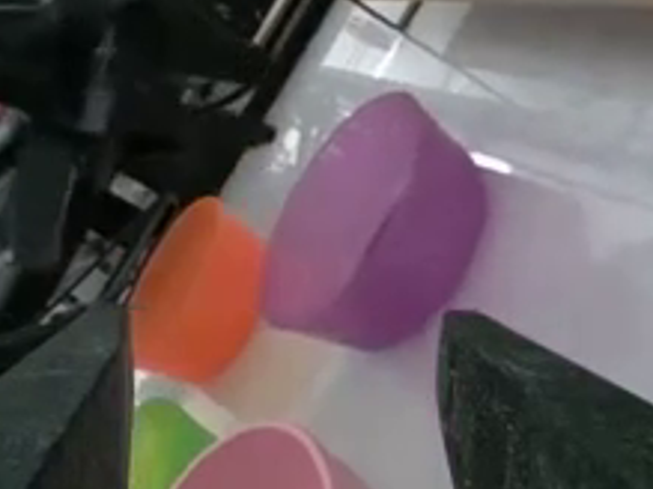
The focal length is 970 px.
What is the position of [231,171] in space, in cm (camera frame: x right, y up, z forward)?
(-7.8, 5.9, 76.8)

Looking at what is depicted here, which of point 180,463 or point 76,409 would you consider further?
point 180,463

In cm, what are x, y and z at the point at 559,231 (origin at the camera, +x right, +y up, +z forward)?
(8.8, 0.6, 38.8)

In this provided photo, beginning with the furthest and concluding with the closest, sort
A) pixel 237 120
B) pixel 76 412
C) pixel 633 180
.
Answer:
1. pixel 237 120
2. pixel 633 180
3. pixel 76 412

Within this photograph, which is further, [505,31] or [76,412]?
[505,31]

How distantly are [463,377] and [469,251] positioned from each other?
33.0 centimetres

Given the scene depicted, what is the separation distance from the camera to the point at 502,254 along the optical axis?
41.1cm

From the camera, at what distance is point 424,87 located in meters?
0.554

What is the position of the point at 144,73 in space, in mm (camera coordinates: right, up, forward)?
(-79, 74, 409)

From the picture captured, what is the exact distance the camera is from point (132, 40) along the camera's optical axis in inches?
15.84

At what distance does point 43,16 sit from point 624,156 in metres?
0.230

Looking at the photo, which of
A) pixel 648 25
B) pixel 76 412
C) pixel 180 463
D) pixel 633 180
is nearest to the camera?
pixel 76 412

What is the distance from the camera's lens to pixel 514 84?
473 mm

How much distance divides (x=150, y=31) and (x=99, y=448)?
350 mm

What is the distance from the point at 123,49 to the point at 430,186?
14.1 cm

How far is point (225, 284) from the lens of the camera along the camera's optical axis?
1.898ft

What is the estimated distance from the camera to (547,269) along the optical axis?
15.05 inches

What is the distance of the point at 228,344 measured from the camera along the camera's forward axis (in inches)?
22.97

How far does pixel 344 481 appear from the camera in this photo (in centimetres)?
29.0

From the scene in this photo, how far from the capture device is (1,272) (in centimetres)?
107.0

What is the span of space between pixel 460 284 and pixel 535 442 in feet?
1.132

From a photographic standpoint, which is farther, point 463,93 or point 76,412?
point 463,93

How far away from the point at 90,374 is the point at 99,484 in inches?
0.40
